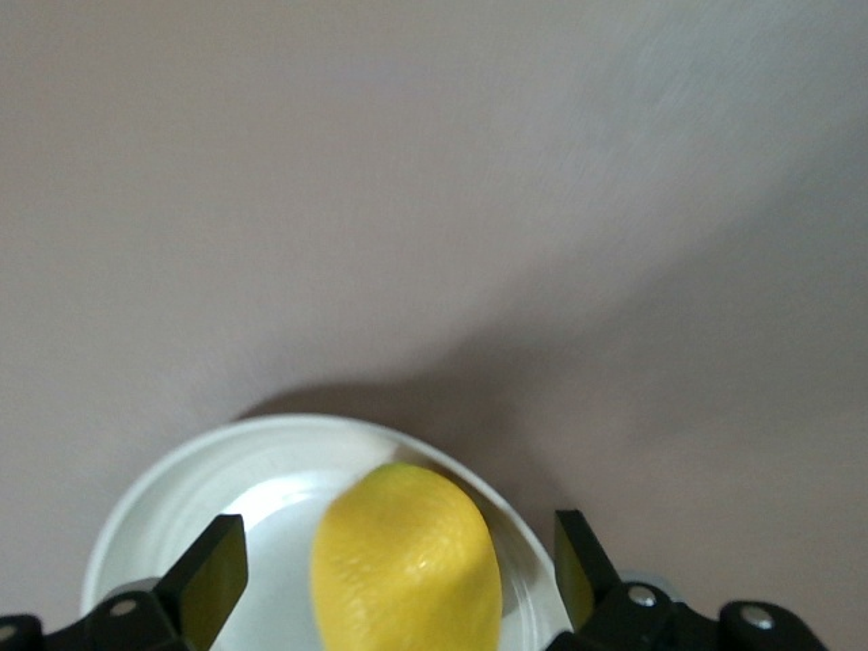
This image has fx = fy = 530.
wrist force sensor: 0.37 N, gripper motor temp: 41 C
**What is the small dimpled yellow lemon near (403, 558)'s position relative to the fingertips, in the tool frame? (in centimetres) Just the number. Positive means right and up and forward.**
0.1, -0.2, -2.0

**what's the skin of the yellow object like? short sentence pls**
It's slightly dimpled with a bit of shine.

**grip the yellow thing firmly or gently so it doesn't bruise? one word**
Gently

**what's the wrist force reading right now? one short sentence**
The wrist force sensor reads 0.37 N.

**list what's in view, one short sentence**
There's a yellow lemon on a white plate, with two black gripper fingers over a plain surface.

